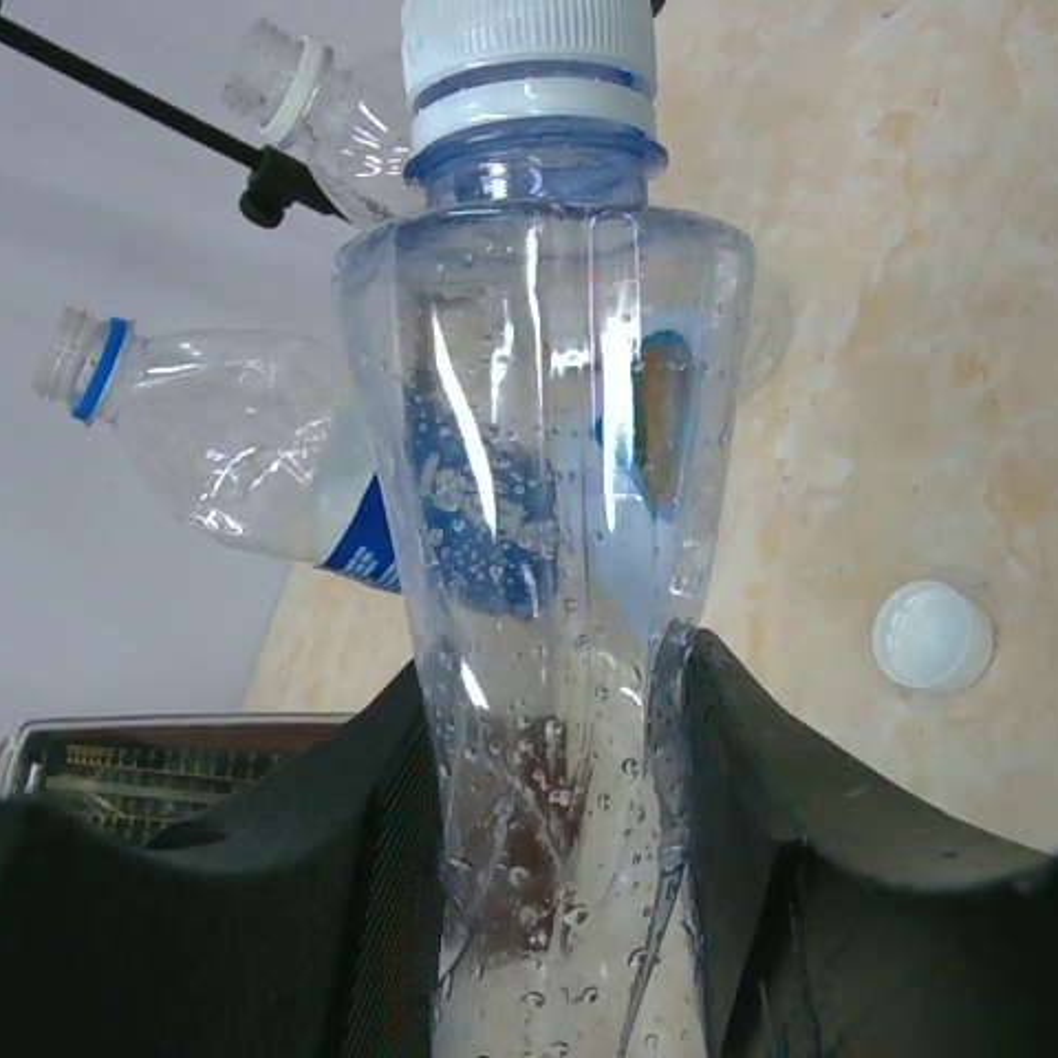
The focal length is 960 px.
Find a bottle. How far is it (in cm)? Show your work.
Location: (225, 402)
Edges: (203, 529), (258, 332)
Size in pixels = sqrt((258 - 203)^2 + (529 - 332)^2) = 205 px
Physical size ≈ 5.8 cm
Depth = focal length * physical size / size in pixels = 960 * 5.8 / 205 = 27.2 cm
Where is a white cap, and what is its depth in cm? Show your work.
Location: (933, 633)
Edges: (873, 637), (990, 637)
Size in pixels = 990 - 873 = 117 px
Physical size ≈ 3.2 cm
Depth = focal length * physical size / size in pixels = 960 * 3.2 / 117 = 26.3 cm
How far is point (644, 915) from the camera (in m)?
0.112
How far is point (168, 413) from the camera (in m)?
0.260
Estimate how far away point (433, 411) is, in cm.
10.2
